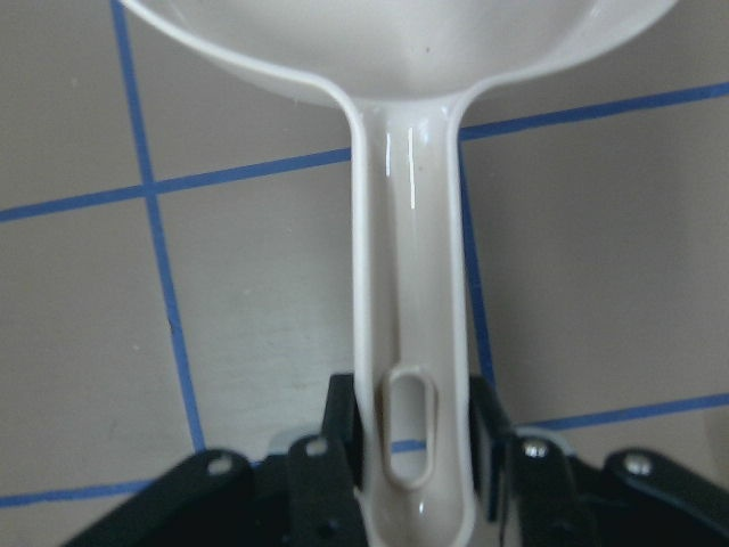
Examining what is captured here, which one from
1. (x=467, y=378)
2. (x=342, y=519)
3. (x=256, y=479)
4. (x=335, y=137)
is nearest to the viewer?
(x=342, y=519)

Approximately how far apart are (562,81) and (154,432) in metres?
0.422

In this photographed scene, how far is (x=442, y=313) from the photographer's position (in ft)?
0.499

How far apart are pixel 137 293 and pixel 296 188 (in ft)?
0.501

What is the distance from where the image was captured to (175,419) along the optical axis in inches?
16.56

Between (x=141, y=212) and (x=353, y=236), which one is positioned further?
(x=141, y=212)

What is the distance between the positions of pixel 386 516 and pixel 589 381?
0.312m

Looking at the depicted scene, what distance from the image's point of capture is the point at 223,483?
0.096 meters

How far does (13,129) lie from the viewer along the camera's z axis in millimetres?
423

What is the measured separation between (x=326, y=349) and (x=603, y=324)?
0.710 ft

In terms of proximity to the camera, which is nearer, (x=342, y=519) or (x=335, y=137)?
(x=342, y=519)

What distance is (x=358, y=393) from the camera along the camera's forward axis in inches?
5.58

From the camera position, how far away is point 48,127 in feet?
1.382

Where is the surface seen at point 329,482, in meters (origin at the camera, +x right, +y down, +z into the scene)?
(-0.007, 0.037, 0.094)

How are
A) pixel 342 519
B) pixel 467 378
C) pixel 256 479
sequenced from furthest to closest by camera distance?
pixel 467 378
pixel 256 479
pixel 342 519

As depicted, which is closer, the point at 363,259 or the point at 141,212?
the point at 363,259

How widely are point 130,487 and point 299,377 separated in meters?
0.166

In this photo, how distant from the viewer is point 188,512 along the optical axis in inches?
3.56

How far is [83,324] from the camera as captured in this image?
424mm

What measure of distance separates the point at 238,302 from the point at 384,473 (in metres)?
0.287

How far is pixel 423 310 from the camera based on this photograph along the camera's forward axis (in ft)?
0.524

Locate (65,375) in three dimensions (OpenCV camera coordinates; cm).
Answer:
(-24.7, 8.4, 42.7)

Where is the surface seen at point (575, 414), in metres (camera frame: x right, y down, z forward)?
(0.161, 0.111, 0.412)
